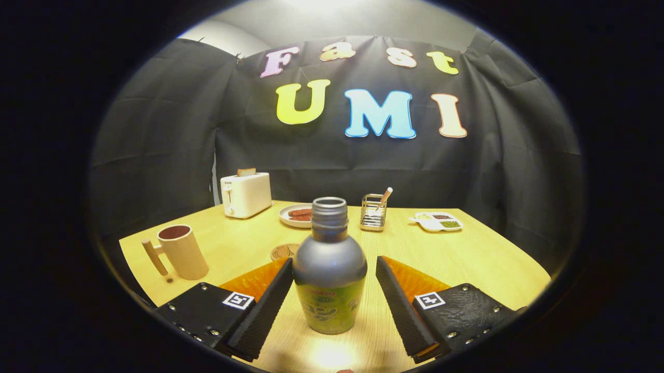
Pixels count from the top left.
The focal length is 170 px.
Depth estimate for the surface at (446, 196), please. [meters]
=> 0.674 meters
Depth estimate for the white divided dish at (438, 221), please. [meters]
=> 0.469 meters
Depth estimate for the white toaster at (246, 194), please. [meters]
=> 0.534 meters
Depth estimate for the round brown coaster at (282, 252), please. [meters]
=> 0.343 meters
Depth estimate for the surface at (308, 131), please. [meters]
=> 0.773 meters
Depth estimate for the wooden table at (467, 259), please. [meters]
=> 0.264 meters
